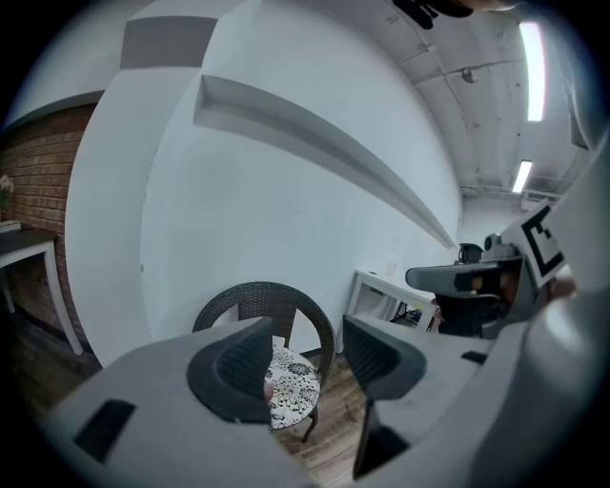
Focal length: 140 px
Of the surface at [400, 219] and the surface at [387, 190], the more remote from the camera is the surface at [400, 219].
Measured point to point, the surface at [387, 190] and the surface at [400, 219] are 361 millimeters apart.
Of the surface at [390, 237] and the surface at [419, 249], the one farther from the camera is the surface at [419, 249].
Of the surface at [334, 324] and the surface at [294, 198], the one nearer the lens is the surface at [294, 198].
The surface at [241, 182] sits 567 millimeters from the camera.
